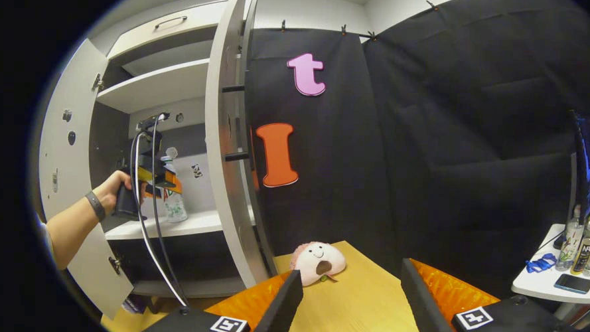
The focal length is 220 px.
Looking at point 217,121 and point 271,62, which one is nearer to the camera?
point 217,121

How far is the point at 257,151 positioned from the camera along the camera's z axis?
93.8cm

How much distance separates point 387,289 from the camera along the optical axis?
0.558 meters

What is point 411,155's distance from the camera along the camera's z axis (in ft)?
2.968

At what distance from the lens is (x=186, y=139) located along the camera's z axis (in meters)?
0.740

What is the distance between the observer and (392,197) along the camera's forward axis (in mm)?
1017

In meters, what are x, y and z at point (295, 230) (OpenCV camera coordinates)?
(-0.006, 0.344, 0.970)

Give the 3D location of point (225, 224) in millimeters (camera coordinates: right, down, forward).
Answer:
(-83, 74, 228)

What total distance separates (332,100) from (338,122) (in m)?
0.135

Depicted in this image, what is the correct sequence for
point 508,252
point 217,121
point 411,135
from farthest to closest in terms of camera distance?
point 411,135 > point 508,252 > point 217,121

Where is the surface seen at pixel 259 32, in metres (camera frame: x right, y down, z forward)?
(-0.252, -0.832, 0.950)

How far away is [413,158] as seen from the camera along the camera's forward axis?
0.891 m

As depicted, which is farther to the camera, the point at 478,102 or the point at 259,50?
the point at 259,50

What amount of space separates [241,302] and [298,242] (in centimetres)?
94.3

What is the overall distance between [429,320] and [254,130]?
0.944 m

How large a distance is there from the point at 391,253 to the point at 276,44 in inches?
58.57

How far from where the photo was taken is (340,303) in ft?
1.746

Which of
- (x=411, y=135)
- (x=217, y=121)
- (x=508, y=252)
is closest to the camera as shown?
(x=217, y=121)

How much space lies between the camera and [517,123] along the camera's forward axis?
41.7 cm

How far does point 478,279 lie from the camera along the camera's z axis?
1.729ft

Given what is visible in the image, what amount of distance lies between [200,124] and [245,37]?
0.423m

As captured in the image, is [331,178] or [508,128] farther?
[331,178]

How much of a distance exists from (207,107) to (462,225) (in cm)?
97.1
